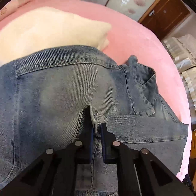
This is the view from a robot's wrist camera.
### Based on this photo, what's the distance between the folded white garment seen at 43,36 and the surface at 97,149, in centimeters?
21.9 cm

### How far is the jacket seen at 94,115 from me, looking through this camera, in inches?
4.7 in

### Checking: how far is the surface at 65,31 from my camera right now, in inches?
5.7 in

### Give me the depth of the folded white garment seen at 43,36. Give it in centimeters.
12.8 cm

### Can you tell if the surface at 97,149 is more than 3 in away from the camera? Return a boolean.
true

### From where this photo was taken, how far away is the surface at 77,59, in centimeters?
12.5 cm

